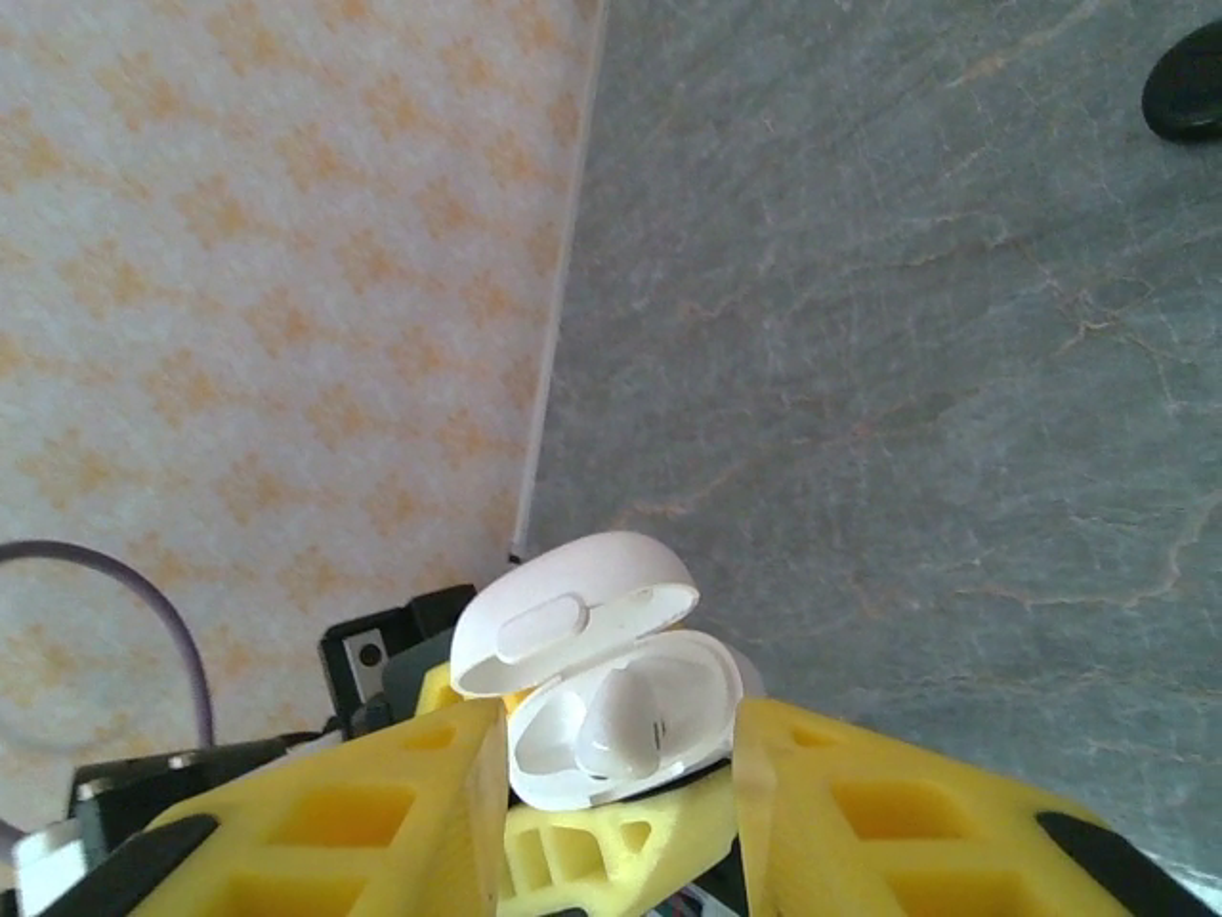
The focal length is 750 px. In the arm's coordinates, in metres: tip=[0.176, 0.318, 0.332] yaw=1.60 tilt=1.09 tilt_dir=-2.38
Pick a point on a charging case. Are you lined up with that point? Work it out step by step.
Charging case: pixel (631, 707)
Spot straight below the gripper: right of the picture
Offset right in the picture ≈ -0.014 m
Offset up in the picture ≈ 0.002 m
Picture right, in the arm's axes = (cos(yaw), sin(yaw)) = (cos(1.60), sin(1.60)) = (-0.029, 1.000)
Picture up, in the arm's axes = (-sin(yaw), cos(yaw)) = (-1.000, -0.029)
Move = offset right × picture right + offset up × picture up = -0.014 × (-0.029, 1.000) + 0.002 × (-1.000, -0.029) = (-0.002, -0.014) m
Target = tip + move = (0.176, 0.318) + (-0.002, -0.014) = (0.174, 0.304) m
Distance to move = √((-0.002)² + (-0.014)²) = 0.014 m
Lined up (within 0.02 m)? 0.014 < 0.02, so yes
